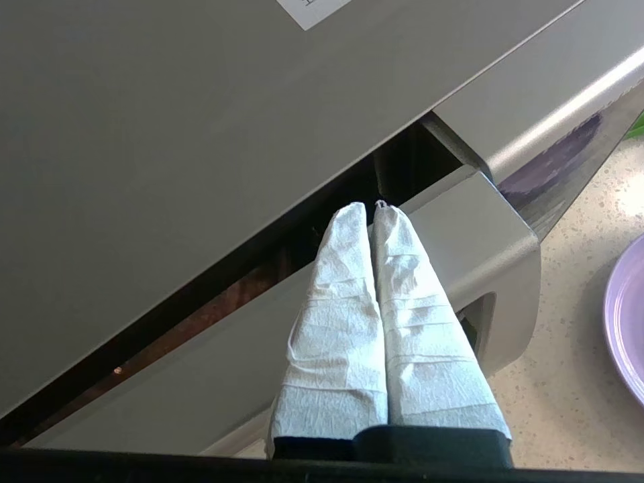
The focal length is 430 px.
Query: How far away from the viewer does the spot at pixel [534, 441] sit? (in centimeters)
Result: 32.3 centimeters.
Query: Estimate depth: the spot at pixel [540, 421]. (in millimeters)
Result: 325 millimeters.
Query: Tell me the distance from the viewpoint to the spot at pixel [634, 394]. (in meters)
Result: 0.299 meters.
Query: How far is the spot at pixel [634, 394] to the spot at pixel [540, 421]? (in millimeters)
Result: 67 millimeters.
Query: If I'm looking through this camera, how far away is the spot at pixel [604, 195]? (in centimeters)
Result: 36.1 centimeters.
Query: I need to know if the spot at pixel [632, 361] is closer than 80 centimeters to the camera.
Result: Yes.
